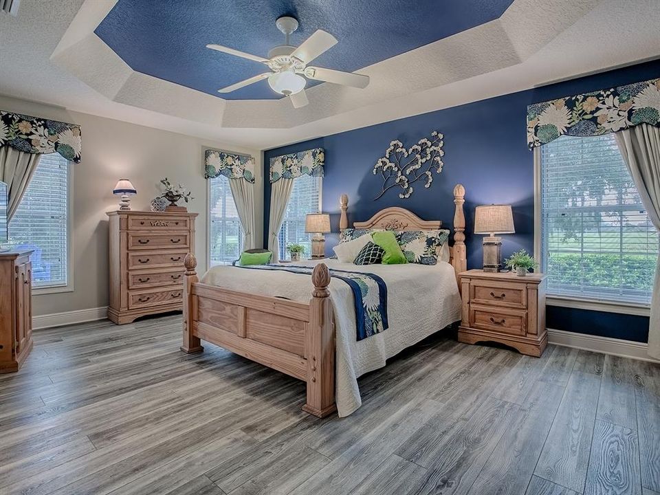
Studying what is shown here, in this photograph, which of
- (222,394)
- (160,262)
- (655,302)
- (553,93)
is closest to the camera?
(222,394)

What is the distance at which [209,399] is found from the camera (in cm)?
240

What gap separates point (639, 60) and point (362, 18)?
2356 mm

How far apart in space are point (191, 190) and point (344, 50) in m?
3.14

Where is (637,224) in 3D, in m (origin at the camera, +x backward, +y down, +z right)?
(-3.18, -0.20, 2.72)

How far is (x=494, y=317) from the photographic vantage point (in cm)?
342

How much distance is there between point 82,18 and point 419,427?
3666 mm

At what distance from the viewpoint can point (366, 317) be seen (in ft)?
8.18

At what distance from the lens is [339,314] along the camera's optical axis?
7.38 ft

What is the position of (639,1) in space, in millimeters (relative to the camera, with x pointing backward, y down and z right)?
(-2334, -1593, 2004)

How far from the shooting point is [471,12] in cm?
280

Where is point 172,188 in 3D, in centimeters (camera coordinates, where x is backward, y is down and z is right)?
(-519, -85, -227)

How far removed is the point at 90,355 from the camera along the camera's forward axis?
10.5 ft

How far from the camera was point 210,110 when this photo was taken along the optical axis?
4676 mm

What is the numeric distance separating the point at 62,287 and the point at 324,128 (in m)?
3.88

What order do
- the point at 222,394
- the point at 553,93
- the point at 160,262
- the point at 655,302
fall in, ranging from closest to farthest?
1. the point at 222,394
2. the point at 655,302
3. the point at 553,93
4. the point at 160,262

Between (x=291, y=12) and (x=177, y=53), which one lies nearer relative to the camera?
(x=291, y=12)

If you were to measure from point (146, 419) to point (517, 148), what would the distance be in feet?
13.1

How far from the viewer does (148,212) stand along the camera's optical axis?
4434 mm

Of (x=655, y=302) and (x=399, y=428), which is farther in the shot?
(x=655, y=302)

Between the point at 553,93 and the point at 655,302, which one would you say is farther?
the point at 553,93

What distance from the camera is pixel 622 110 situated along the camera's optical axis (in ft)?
10.2

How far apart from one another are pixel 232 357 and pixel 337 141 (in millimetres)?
3504
